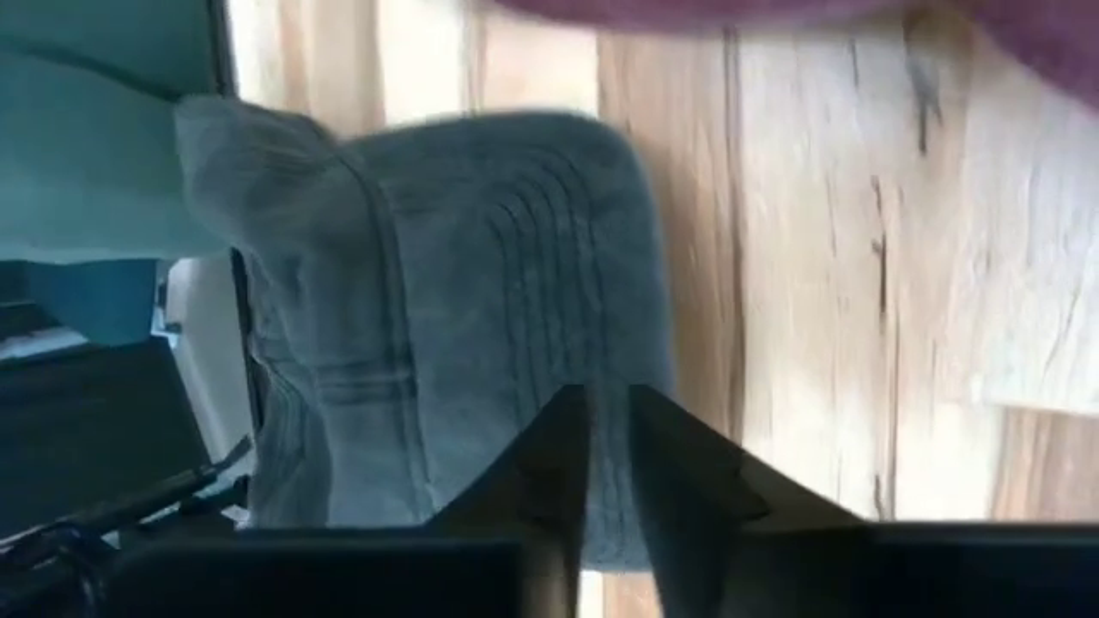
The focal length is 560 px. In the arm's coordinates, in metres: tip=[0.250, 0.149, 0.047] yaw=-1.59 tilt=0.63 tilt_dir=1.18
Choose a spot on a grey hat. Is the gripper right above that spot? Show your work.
Grey hat: pixel (464, 309)
Spot straight below the gripper: (711, 354)
Offset right in the image ≈ -0.046 m
Offset up in the image ≈ 0.014 m
Image right, in the arm's axes = (cos(yaw), sin(yaw)) = (cos(-1.59), sin(-1.59)) = (-0.019, -1.000)
Image up, in the arm's axes = (-sin(yaw), cos(yaw)) = (1.000, -0.019)
Move = offset right × image right + offset up × image up = -0.046 × (-0.019, -1.000) + 0.014 × (1.000, -0.019) = (0.015, 0.046) m
New position = tip + move = (0.250, 0.149) + (0.015, 0.046) = (0.265, 0.195) m
Distance to move = √(0.015² + 0.046²) = 0.048 m
Lined up (within 0.02 m)? 0.048 ≥ 0.02, so no
